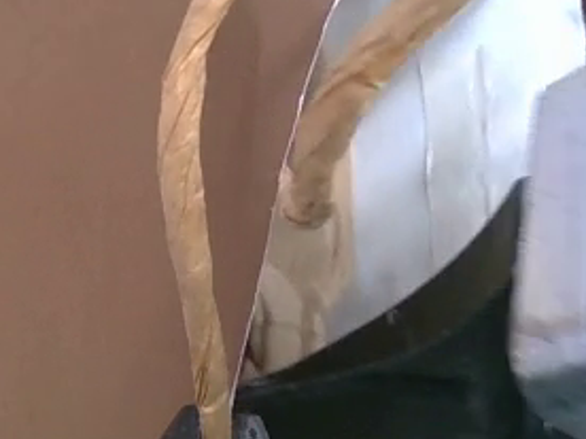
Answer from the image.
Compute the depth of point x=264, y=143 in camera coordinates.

About 15.9 cm

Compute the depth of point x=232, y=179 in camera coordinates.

About 15.6 cm

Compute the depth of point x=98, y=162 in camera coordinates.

About 18.7 cm

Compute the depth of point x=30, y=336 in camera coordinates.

About 19.0 cm

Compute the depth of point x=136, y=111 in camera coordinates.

About 18.3 cm

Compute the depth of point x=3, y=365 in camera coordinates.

About 19.4 cm

